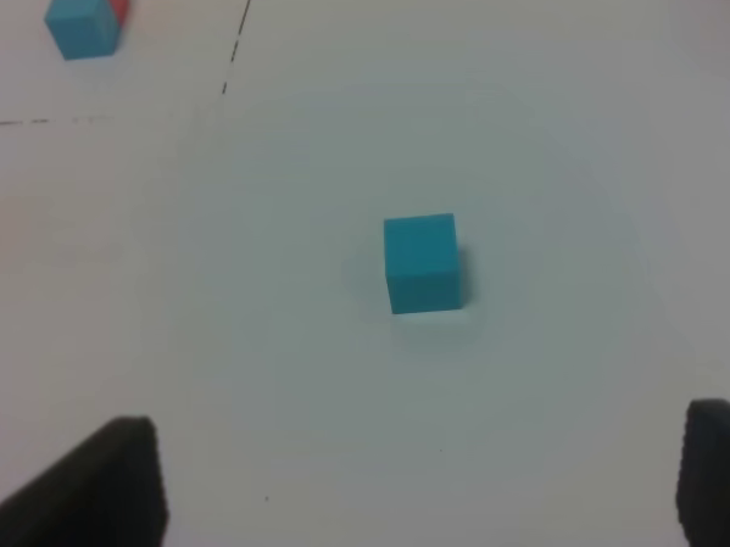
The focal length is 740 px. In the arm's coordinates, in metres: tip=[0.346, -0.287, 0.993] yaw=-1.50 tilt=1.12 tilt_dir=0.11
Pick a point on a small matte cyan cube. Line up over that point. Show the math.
Small matte cyan cube: pixel (423, 263)
Spot straight below the gripper: below the picture
Error right in the picture ≈ 0.011 m
Error up in the picture ≈ 0.209 m
Picture right, in the arm's axes = (cos(yaw), sin(yaw)) = (cos(-1.50), sin(-1.50)) = (0.071, -0.997)
Picture up, in the arm's axes = (-sin(yaw), cos(yaw)) = (0.997, 0.071)
Move = error right × picture right + error up × picture up = 0.011 × (0.071, -0.997) + 0.209 × (0.997, 0.071) = (0.209, 0.004) m
New position = tip + move = (0.346, -0.287) + (0.209, 0.004) = (0.555, -0.283) m
Distance to move = √(0.209² + 0.004²) = 0.209 m
Lined up to begin with (within 0.02 m)? 0.209 ≥ 0.02, so no
